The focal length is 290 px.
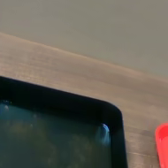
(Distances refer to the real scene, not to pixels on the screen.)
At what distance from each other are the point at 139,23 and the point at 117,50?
7.2 cm

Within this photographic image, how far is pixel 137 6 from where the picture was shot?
1.833 ft

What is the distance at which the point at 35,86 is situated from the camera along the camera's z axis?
38.2cm

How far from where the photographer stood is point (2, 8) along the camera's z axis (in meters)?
0.58

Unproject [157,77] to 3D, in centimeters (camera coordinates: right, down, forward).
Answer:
(16.2, -1.4, 61.6)

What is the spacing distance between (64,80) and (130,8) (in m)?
0.20

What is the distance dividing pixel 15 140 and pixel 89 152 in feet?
0.29

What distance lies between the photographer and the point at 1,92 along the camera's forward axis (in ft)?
1.27

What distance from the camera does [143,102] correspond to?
50.5cm

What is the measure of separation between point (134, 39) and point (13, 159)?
37.0cm

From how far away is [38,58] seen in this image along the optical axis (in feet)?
1.80

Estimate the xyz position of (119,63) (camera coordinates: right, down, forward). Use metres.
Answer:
(0.079, -0.044, 0.619)

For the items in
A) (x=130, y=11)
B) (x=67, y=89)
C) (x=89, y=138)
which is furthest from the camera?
(x=130, y=11)

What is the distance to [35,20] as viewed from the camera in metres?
0.59

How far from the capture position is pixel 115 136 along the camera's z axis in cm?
36.9

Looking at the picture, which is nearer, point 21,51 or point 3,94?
point 3,94

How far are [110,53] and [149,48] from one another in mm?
83

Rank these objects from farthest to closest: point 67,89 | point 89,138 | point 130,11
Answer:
point 130,11 → point 67,89 → point 89,138

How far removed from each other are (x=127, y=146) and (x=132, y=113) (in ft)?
0.28

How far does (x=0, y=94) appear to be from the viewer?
389 millimetres

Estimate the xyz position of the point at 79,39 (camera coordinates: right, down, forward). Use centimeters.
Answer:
(-0.8, -9.1, 60.1)
